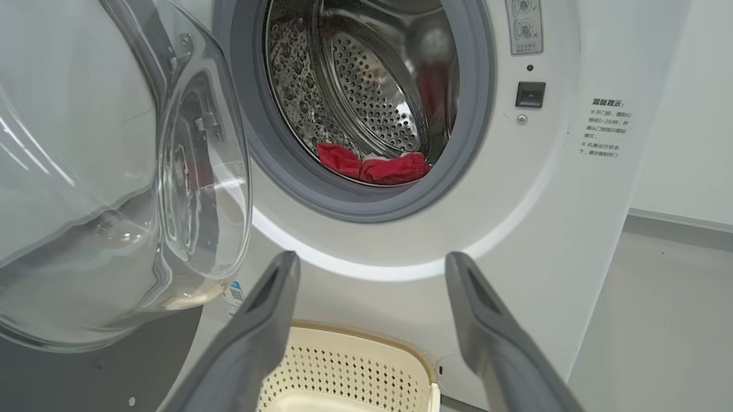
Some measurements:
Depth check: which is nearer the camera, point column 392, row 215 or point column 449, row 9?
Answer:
Point column 449, row 9.
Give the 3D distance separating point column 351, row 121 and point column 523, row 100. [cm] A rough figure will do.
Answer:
54cm.
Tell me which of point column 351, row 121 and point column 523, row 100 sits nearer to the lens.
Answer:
Point column 523, row 100.
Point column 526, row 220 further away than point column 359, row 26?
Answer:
No.
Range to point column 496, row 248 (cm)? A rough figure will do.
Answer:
39cm.
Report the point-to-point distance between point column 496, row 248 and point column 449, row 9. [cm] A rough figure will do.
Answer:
22cm.
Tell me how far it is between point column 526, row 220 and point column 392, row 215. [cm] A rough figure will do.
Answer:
15cm.
